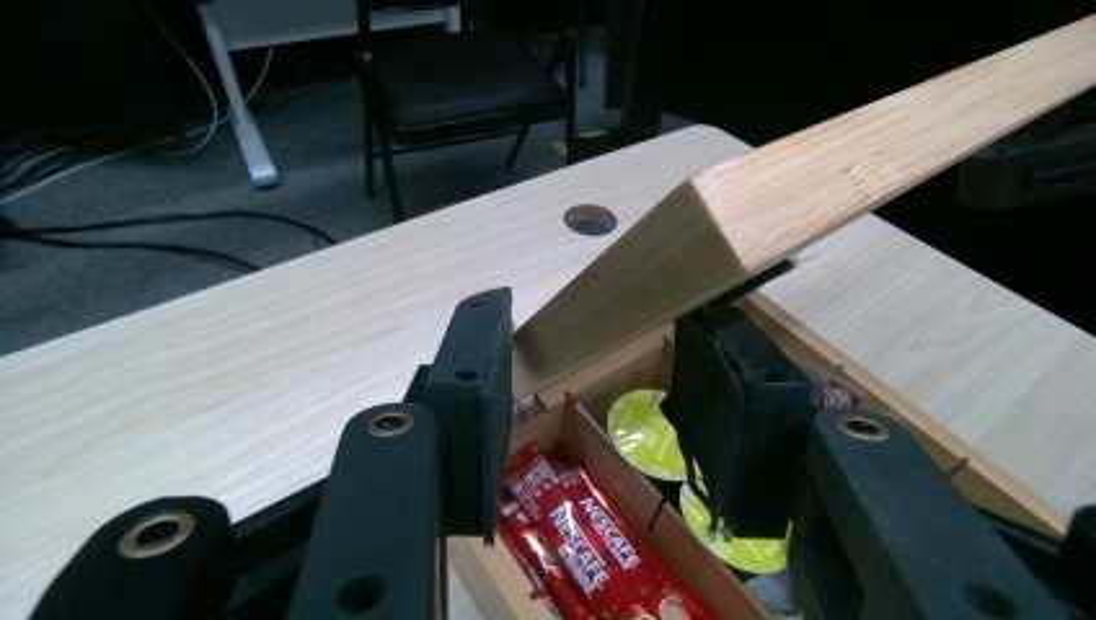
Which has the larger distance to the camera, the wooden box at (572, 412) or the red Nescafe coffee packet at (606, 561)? The wooden box.
